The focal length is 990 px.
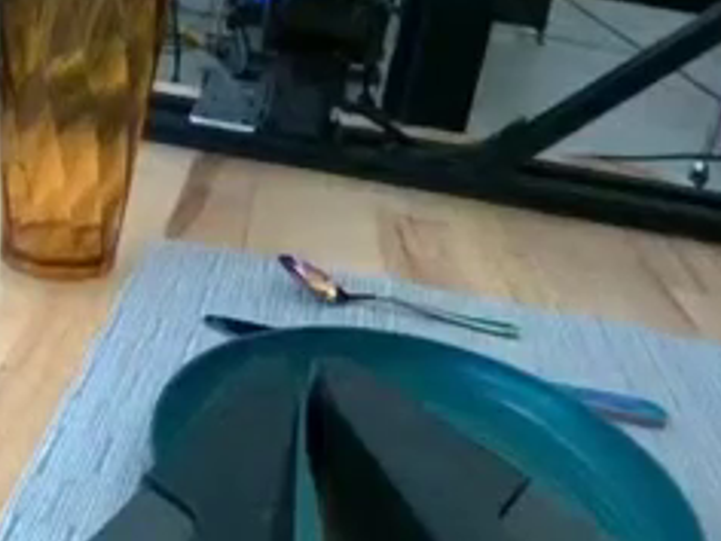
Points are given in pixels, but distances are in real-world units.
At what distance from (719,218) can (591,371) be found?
32.5cm

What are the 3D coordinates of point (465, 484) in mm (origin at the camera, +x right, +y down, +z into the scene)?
(8, 16, 77)

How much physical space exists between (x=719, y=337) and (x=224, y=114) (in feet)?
1.243

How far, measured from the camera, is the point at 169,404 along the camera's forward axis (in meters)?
0.383

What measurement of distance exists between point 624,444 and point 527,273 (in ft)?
0.722

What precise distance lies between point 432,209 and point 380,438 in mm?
635

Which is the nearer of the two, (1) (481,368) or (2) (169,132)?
(1) (481,368)

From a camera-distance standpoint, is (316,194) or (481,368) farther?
(316,194)

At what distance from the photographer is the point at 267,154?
754 mm

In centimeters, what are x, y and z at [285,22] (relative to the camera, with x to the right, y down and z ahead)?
(-5.6, -18.1, 71.5)

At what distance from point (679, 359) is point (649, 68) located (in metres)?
0.339

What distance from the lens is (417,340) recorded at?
18.36 inches

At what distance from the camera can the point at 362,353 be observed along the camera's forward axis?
46.4 centimetres

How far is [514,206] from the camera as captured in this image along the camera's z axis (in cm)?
78.0

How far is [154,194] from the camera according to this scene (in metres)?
0.637

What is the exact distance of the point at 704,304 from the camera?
0.648m

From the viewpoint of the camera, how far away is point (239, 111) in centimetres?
75.9

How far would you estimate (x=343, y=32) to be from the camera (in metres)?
0.718

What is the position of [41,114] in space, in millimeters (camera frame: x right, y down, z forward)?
(-158, -77, 471)
